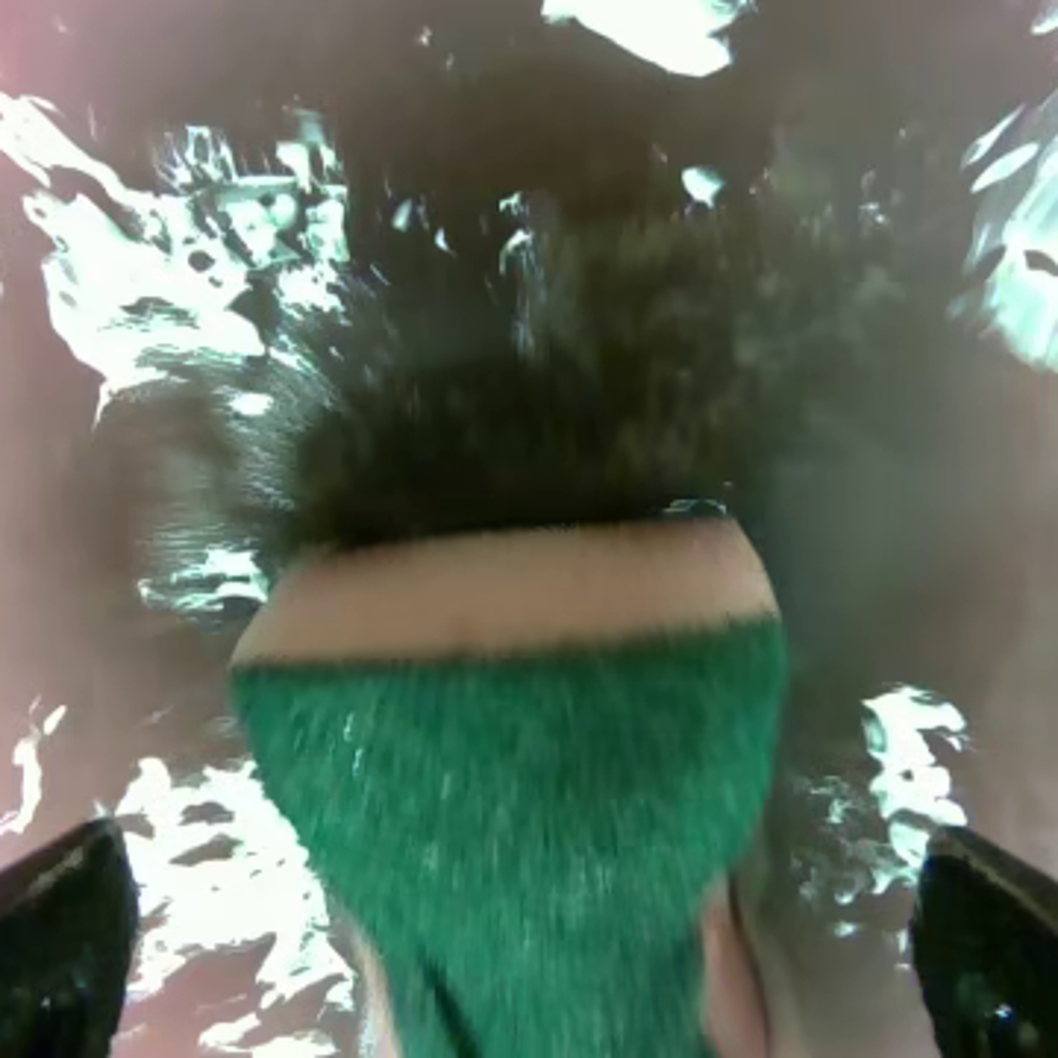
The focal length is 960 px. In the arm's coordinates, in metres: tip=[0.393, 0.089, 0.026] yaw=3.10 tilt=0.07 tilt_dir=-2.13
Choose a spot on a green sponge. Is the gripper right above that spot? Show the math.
Green sponge: pixel (515, 809)
Where the gripper would land: (518, 875)
Error right in the picture ~ 0.000 m
Error up in the picture ~ 0.011 m
Picture right, in the arm's axes = (cos(yaw), sin(yaw)) = (cos(3.10), sin(3.10)) = (-0.999, 0.042)
Picture up, in the arm's axes = (-sin(yaw), cos(yaw)) = (-0.042, -0.999)
Move = error right * picture right + error up * picture up = 0.000 * (-0.999, 0.042) + 0.011 * (-0.042, -0.999) = (0.000, -0.011) m
New position = tip + move = (0.393, 0.089) + (0.000, -0.011) = (0.393, 0.078) m
Length of the move = sqrt(0.000**2 + (-0.011)**2) = 0.011 m
Lined up (within 0.02 m)? 0.011 < 0.02, so yes
